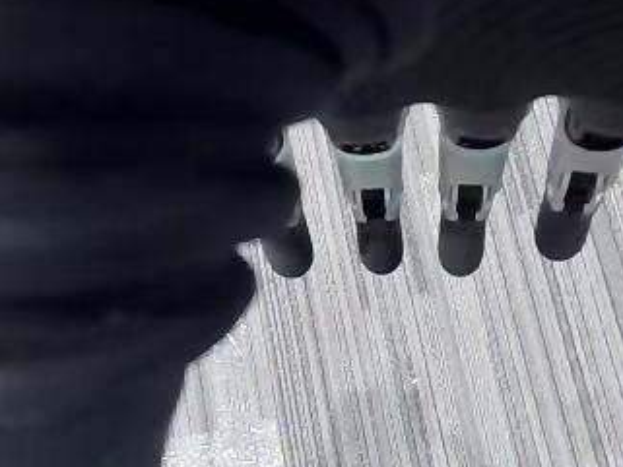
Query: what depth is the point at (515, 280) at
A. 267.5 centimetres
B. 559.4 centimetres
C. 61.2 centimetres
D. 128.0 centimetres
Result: C
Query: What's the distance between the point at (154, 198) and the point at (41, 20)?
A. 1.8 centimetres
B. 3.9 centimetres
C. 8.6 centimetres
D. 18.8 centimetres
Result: A
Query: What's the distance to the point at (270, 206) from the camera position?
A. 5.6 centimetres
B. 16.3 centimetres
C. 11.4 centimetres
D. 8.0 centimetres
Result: D
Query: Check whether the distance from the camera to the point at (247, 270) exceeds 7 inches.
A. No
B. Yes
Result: A
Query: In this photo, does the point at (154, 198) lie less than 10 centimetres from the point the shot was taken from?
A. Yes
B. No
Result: A
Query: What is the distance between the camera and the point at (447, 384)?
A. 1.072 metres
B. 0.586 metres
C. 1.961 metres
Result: B
